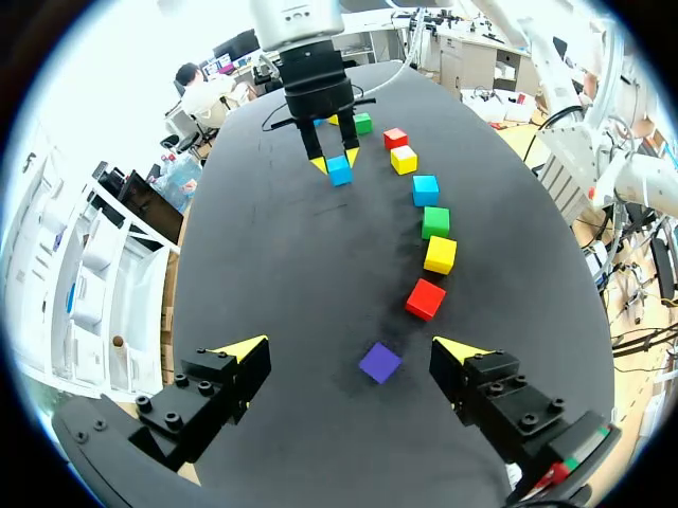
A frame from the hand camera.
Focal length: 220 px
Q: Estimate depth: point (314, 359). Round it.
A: Close to 9 in.
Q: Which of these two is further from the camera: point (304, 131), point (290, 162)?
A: Point (290, 162) is farther.
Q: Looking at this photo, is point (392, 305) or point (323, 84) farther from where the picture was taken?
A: Point (392, 305), I'd say.
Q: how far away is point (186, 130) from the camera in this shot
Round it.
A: The depth is 70 in.
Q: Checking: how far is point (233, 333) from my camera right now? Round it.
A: That's 10 in.
